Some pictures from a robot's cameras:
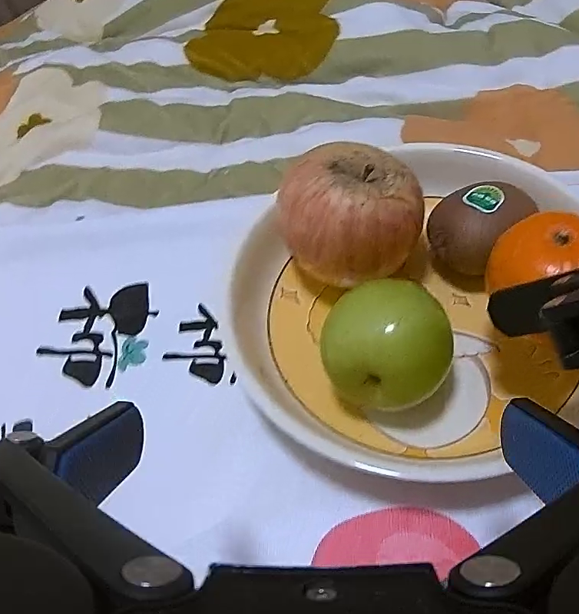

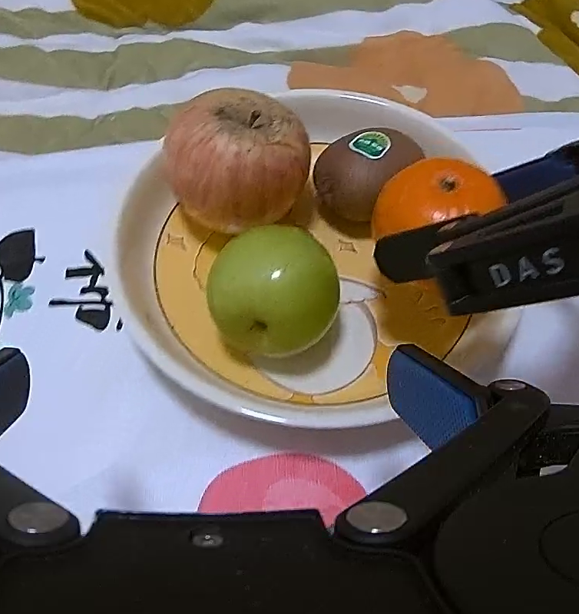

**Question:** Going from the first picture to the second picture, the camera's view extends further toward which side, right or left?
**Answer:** right

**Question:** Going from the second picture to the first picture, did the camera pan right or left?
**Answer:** left

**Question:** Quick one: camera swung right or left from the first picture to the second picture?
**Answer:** right

